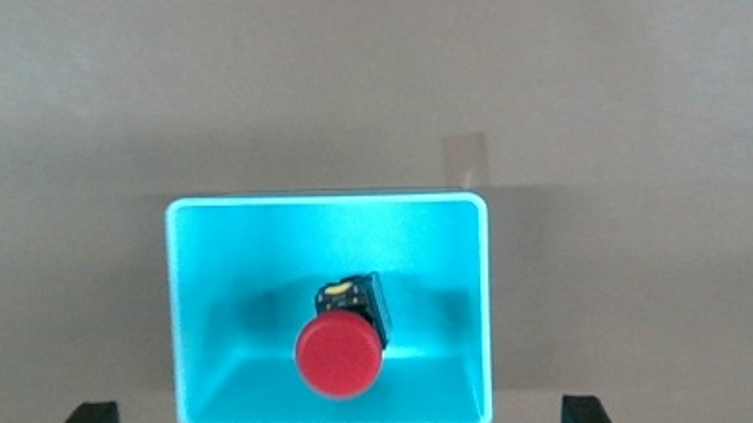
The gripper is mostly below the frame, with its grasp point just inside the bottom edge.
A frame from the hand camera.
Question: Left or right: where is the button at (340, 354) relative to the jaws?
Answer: Left

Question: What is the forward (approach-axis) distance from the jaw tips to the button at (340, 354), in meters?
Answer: 0.159 meters

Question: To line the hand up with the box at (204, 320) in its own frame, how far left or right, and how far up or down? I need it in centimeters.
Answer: Left 8.2 centimeters and down 4.6 centimeters

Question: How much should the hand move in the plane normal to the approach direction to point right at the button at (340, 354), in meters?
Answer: Left 0.012 meters and down 0.048 meters

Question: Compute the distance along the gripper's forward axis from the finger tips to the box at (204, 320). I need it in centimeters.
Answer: 19.8 centimeters

